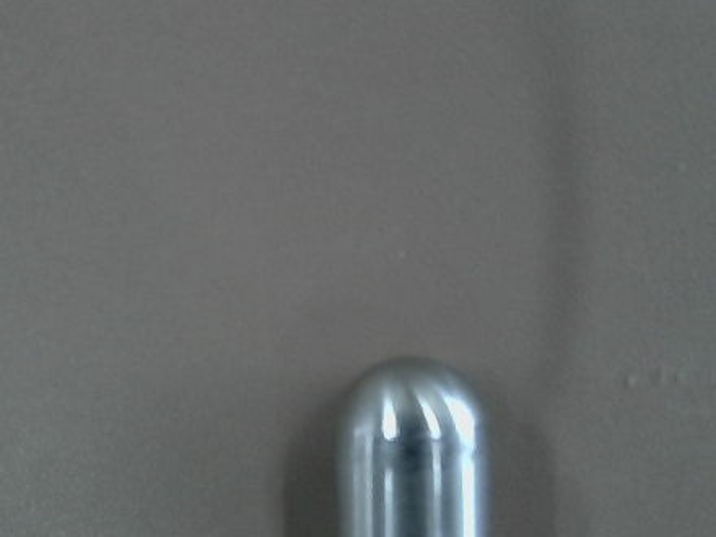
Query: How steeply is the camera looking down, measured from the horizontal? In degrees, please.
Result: 80
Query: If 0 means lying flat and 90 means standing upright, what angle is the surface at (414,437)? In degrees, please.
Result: 26
